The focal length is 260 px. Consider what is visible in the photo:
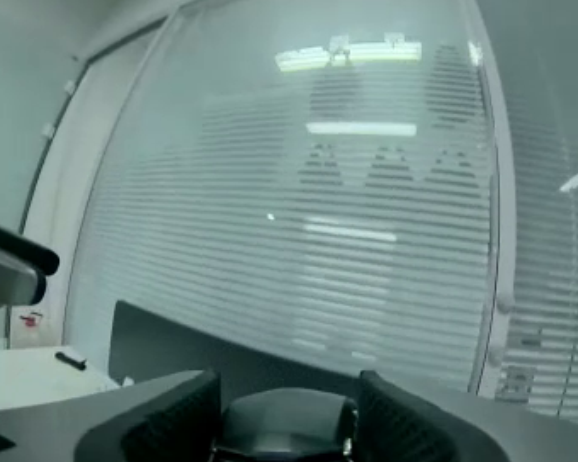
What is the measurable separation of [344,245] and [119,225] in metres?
0.761

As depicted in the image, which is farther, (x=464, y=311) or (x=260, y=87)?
(x=260, y=87)

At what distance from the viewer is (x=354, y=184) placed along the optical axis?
1.851 feet

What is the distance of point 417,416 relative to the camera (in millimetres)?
62

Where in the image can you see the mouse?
(289, 422)

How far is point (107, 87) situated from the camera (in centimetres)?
133.3

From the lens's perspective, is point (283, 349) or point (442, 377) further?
point (283, 349)

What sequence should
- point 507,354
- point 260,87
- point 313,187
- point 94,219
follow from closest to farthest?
point 507,354
point 313,187
point 260,87
point 94,219

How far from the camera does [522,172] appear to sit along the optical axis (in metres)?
0.438

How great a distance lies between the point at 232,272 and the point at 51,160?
6.141 ft

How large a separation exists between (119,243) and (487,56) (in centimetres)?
122.6

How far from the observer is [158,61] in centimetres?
103.8

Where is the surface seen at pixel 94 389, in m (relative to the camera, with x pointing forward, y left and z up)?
(0.530, 0.535, -0.431)

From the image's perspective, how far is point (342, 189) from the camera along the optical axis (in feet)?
1.871

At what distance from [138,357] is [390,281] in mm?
655

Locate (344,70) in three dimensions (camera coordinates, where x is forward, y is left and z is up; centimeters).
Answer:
(66.0, -15.6, 45.6)

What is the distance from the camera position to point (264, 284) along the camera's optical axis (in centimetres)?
57.3

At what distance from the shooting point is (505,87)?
1.592ft
